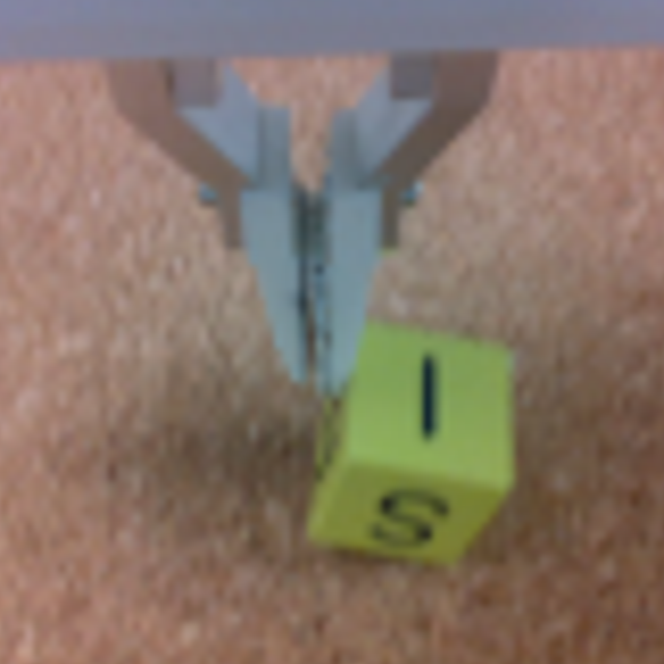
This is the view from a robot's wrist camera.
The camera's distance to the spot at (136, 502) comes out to 211 mm.
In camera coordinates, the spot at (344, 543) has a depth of 197 mm.
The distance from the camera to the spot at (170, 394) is 229 mm.
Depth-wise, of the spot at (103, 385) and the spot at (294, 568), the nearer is the spot at (294, 568).
